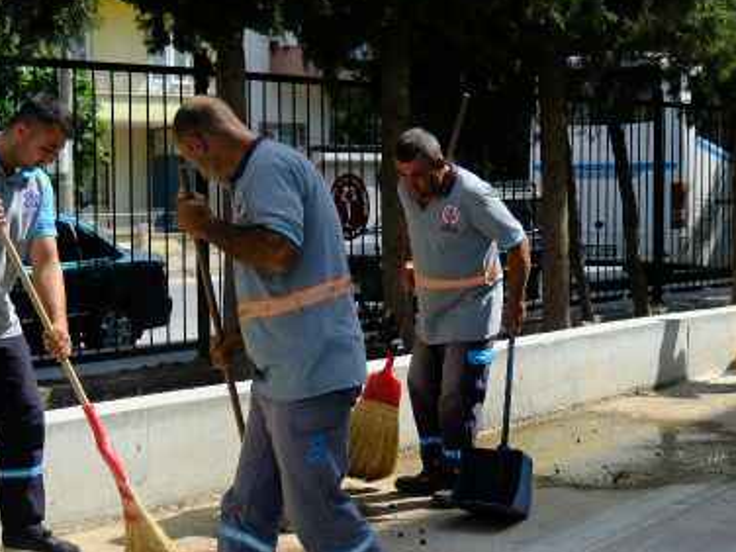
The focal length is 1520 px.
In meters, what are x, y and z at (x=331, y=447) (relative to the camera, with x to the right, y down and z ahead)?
(-0.11, 0.54, 4.78)

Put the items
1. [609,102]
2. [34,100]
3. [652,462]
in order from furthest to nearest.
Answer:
[609,102] > [652,462] > [34,100]

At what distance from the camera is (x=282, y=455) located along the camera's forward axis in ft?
15.6

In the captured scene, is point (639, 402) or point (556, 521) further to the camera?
point (639, 402)

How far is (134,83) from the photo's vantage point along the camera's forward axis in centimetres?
1060

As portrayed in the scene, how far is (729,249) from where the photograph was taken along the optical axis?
18.4m

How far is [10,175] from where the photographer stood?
5871mm

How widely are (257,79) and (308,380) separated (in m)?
5.75

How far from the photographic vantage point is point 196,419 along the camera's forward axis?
718 cm

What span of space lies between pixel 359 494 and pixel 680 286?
10207mm

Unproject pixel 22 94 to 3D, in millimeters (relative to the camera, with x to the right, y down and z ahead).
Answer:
(-2267, -1187, 9959)

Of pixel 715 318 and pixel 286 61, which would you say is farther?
pixel 286 61

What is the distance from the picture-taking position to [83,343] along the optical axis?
11795mm

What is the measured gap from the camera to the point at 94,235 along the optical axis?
11993 millimetres

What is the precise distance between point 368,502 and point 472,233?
138 centimetres

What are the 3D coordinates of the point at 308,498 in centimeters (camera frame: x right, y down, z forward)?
(-19, 69, 472)

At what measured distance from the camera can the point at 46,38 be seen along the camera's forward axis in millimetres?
9301

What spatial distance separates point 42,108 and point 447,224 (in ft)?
6.74

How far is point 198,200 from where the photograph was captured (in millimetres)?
4736

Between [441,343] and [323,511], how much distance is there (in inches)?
98.2

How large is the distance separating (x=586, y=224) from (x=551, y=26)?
6098 mm

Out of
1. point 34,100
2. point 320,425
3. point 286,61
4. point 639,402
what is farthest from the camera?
point 286,61

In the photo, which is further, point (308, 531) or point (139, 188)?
point (139, 188)
